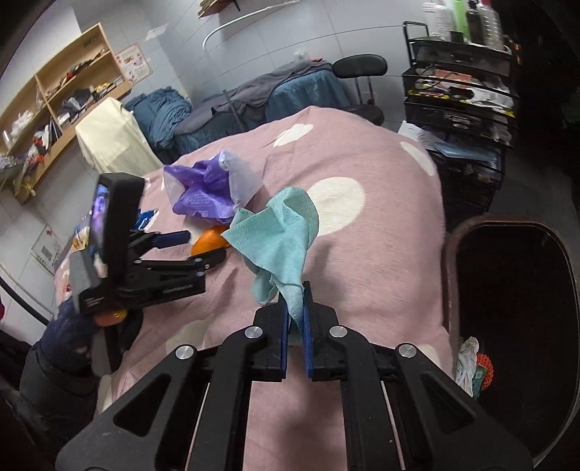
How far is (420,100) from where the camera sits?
45.6 cm

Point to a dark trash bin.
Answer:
(515, 319)

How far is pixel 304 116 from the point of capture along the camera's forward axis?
1.180 ft

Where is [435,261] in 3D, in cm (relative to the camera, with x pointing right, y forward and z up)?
(13.6, 18.2, -2.6)

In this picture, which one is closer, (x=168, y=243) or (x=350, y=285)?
(x=350, y=285)

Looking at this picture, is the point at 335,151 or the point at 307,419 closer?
the point at 307,419

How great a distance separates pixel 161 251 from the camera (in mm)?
298

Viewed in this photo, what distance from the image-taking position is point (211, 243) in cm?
26.7

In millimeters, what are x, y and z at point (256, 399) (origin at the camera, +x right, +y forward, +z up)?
(-24, 111, -104)

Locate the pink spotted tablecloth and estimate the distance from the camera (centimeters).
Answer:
(381, 254), 15.9 centimeters

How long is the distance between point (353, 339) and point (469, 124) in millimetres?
613

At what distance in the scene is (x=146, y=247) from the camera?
22.4 centimetres

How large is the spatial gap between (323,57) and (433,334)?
1.516m

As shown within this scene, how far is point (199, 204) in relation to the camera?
25.5 cm

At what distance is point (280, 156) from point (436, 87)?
0.511m

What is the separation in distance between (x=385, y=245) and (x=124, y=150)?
1.783 metres

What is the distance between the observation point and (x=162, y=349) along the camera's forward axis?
0.571 feet

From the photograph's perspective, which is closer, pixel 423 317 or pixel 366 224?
pixel 423 317

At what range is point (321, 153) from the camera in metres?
0.258

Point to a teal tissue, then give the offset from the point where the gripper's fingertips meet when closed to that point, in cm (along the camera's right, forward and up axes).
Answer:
(277,241), offset (-1.0, -0.4, 3.2)
